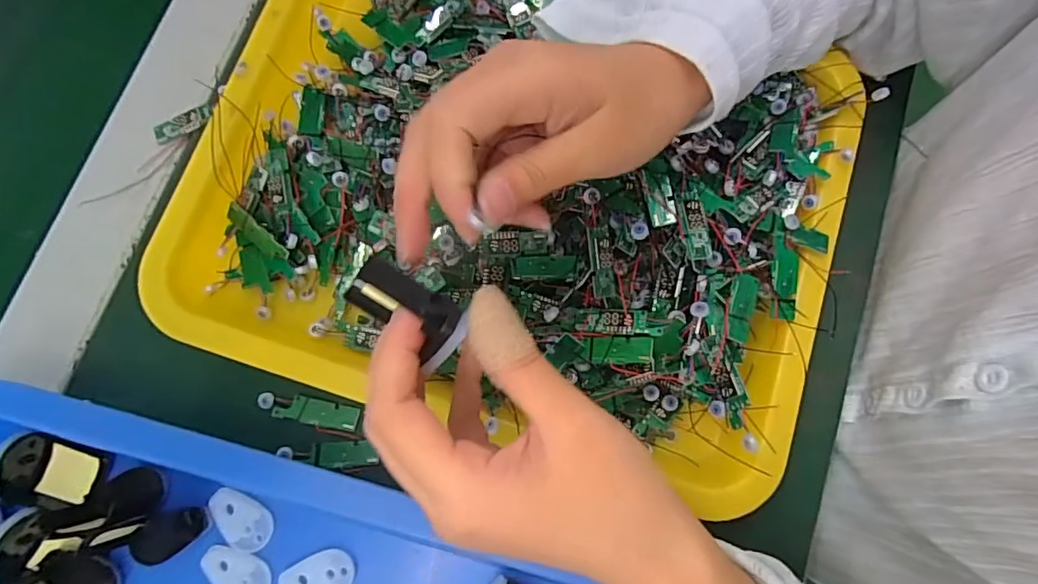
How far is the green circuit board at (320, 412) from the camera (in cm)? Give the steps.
Endpoints: (272, 403), (361, 422)
Real size ~ 4.8 cm
Size in pixels = sqrt((361 - 272)**2 + (422 - 403)**2) = 91 px
Focal length ~ 540 px
Depth = focal length * real size / size in pixels = 540 * 4.8 / 91 = 28.5 cm
